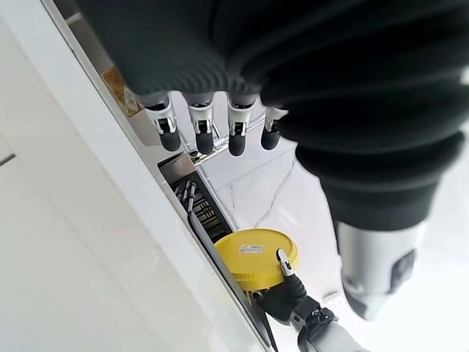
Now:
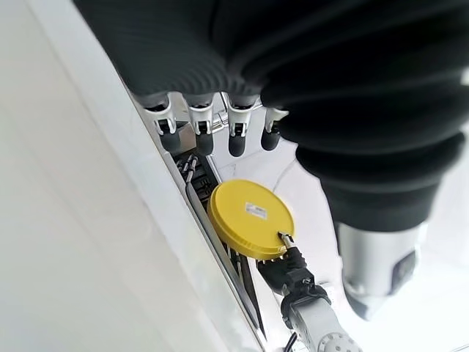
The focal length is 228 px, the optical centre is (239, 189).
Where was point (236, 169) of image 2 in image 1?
[233, 189]
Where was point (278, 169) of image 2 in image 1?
[274, 183]
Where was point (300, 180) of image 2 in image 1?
[297, 192]
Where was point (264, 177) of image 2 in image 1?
[262, 193]
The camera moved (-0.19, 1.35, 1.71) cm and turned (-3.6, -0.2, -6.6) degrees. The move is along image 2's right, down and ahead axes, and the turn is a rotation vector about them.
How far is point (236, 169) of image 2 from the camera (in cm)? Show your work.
Match in image 1: (233, 189)
Lens distortion: small
With the camera's turn undone = (233, 189) rotated by (3.6, 0.2, 6.6) degrees = (235, 174)
Parallax in y = 174 − 169 = 5 px, too small to triangulate
Estimated depth ≈ 76.7 cm
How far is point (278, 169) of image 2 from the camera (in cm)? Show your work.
Match in image 1: (274, 183)
Lens distortion: small
With the camera's turn undone = (274, 183) rotated by (3.6, 0.2, 6.6) degrees = (276, 173)
Parallax in y = 173 − 169 = 4 px, too small to triangulate
Estimated depth ≈ 77.3 cm
